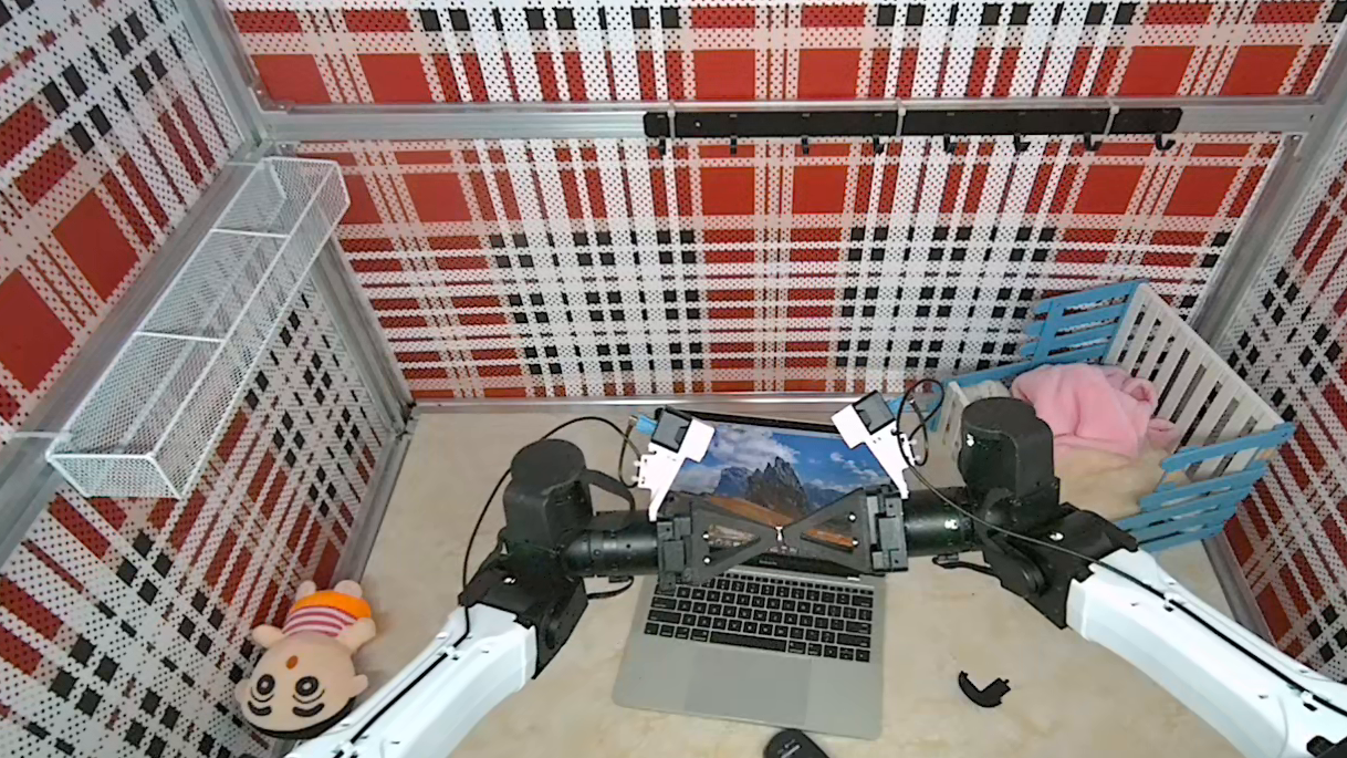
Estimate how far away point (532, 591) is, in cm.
62.7
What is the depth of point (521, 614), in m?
0.595
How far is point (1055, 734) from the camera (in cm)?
91.0
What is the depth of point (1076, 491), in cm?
102.6
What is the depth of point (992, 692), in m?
0.940
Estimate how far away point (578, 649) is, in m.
0.979
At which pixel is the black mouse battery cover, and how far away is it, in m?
(990, 695), 0.937 m
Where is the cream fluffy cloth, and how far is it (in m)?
(1105, 481), 1.031 m
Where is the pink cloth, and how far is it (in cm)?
(1103, 411), 102.1 cm
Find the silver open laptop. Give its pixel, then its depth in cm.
(801, 646), 97.0 cm
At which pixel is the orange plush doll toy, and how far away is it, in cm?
(305, 677), 86.7 cm
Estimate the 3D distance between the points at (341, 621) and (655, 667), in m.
0.366
